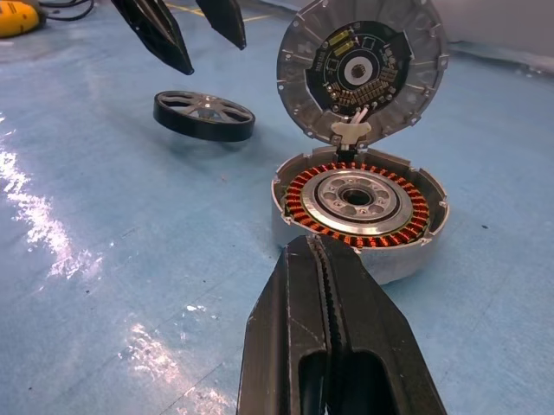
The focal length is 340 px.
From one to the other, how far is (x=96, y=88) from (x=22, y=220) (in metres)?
0.230

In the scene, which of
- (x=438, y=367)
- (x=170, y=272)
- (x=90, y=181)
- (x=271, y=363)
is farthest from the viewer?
(x=90, y=181)

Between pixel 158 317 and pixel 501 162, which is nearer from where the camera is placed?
pixel 158 317

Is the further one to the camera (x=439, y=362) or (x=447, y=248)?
(x=447, y=248)

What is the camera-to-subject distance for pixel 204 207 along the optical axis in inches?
9.12

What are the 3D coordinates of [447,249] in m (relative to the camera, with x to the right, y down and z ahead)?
(0.103, 0.024, 0.201)

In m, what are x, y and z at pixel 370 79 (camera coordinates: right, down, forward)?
(0.058, -0.077, 0.203)

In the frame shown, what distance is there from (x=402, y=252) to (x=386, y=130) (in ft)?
0.295

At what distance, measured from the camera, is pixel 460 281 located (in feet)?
0.595

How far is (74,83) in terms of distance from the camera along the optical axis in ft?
1.331

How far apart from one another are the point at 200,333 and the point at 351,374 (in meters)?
0.114

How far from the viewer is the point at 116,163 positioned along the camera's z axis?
10.77 inches

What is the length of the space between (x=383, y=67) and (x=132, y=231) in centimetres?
18.1

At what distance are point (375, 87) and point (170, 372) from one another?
0.188 meters

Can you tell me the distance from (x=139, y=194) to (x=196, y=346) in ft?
0.422

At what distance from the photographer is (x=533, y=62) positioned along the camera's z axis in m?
0.460

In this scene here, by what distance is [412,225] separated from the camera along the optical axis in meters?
0.183

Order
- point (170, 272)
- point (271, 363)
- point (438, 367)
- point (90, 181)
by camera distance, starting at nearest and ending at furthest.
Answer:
point (271, 363) → point (438, 367) → point (170, 272) → point (90, 181)

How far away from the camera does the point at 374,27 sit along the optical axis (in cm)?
18.5

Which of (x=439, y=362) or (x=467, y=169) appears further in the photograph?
(x=467, y=169)

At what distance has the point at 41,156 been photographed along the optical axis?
281 millimetres

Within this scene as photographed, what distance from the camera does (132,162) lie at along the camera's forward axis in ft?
0.906

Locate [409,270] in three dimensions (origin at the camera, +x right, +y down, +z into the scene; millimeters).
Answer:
(71, 32, 178)
